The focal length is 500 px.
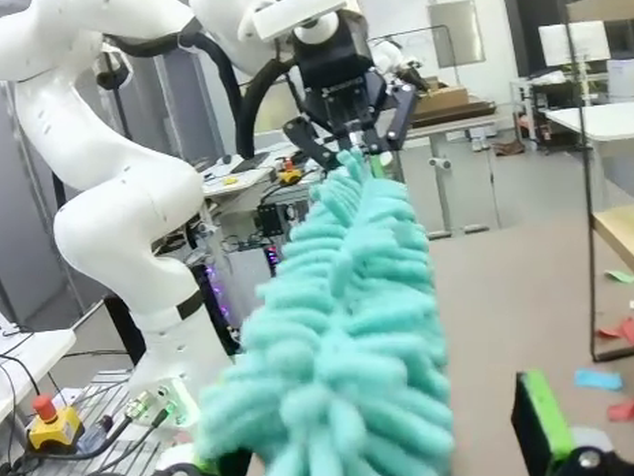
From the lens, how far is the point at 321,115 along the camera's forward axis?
456 millimetres

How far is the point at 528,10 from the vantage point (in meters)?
4.96

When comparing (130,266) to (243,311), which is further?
(243,311)

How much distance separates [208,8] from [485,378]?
19.04 inches

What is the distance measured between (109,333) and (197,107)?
3.49 metres

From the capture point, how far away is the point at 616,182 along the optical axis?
3096mm

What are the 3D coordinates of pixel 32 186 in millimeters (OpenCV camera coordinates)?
(-2095, -375, 3182)

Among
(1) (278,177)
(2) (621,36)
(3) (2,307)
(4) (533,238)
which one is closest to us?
(4) (533,238)

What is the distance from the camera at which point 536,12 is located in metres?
4.95

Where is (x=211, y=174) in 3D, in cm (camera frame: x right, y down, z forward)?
(-58.2, -34.6, 263.9)

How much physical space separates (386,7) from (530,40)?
1752mm

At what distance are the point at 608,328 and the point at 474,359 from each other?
0.16 metres

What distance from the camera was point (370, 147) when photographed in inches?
17.15

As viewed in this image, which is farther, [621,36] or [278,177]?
[621,36]

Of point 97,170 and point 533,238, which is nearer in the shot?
point 97,170

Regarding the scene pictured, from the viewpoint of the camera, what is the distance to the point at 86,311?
358.6 cm

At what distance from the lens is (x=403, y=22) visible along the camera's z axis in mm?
5194

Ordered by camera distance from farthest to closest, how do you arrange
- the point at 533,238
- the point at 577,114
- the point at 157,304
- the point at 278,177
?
the point at 278,177, the point at 577,114, the point at 533,238, the point at 157,304

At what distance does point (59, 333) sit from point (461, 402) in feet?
2.87

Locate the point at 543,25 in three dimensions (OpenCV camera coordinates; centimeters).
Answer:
(261.1, -253.2, 499.0)

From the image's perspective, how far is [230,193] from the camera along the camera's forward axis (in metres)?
2.21

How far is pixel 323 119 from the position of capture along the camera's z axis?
1.494ft

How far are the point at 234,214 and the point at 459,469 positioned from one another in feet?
7.34
